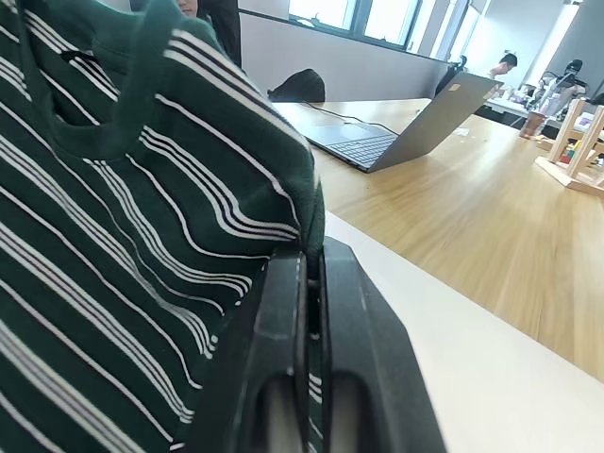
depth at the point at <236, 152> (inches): 4
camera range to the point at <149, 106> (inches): 4
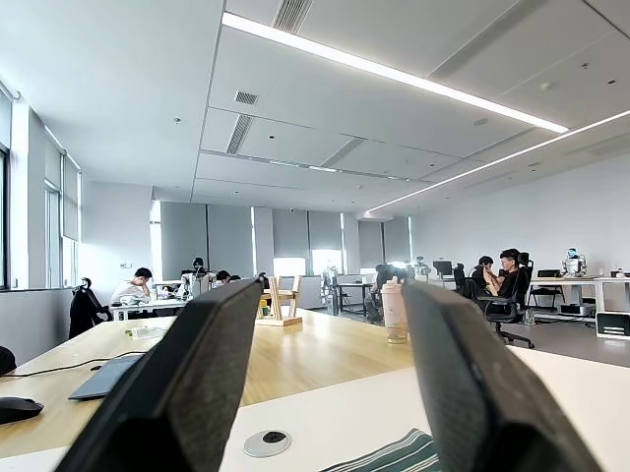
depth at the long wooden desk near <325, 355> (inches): 28
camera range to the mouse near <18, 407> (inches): 17
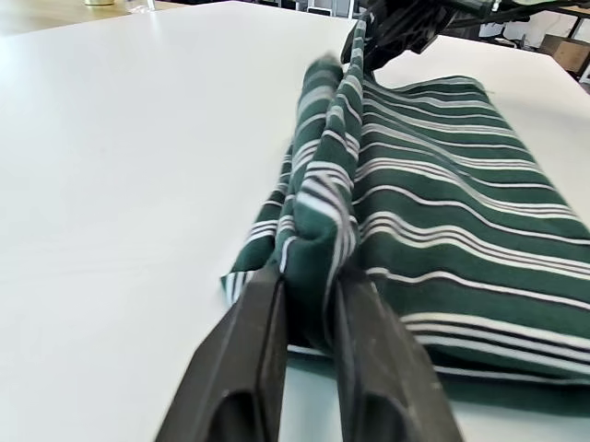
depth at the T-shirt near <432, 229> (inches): 5
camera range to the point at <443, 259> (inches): 5
